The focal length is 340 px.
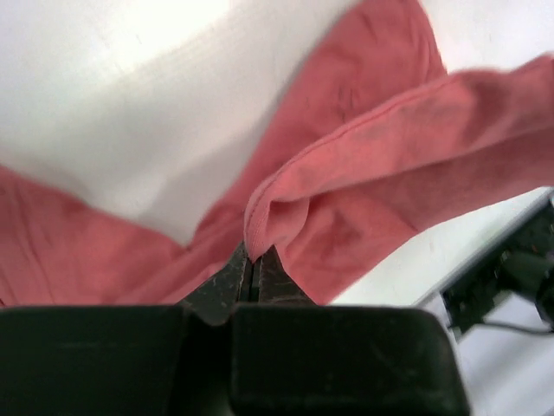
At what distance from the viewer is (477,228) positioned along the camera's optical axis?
16.74 inches

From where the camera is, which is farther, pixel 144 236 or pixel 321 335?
pixel 144 236

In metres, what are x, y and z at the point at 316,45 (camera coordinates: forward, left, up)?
(0.283, -0.038, 0.139)

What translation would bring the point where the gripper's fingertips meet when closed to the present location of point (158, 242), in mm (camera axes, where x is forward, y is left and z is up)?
(124, 85, -8)

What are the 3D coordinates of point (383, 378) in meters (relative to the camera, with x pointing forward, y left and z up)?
(0.030, -0.010, -0.015)

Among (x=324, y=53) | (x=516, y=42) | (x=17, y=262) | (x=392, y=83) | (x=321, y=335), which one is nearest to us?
(x=321, y=335)

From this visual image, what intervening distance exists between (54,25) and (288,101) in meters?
0.169

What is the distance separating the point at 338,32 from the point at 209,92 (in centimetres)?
11.9

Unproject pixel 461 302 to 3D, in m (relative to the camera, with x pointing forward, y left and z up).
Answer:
(0.443, -0.252, -0.119)

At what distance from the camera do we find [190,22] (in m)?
0.243

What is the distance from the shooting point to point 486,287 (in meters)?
0.447

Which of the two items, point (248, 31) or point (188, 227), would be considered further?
point (188, 227)

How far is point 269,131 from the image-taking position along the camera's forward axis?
28.4 cm

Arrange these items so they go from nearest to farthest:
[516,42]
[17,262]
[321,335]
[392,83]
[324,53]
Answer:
[321,335] → [17,262] → [324,53] → [392,83] → [516,42]

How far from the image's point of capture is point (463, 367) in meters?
0.518

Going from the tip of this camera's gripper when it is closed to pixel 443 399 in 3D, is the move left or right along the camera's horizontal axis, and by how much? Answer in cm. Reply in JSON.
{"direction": "right", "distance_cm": 2.1}

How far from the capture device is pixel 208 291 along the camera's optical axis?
90mm

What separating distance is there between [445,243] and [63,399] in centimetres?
45.1

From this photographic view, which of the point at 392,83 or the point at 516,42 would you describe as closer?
the point at 392,83

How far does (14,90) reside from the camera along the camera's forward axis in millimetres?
216

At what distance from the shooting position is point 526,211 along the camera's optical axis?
1.457 feet

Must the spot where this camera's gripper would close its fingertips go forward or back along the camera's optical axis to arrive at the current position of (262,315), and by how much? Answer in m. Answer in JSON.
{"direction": "back", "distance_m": 0.115}

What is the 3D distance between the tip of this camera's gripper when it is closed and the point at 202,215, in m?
0.150

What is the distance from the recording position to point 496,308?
47.7 cm

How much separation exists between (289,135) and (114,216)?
0.153 meters

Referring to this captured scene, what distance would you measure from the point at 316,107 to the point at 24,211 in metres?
0.234

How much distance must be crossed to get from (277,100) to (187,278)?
0.164 metres
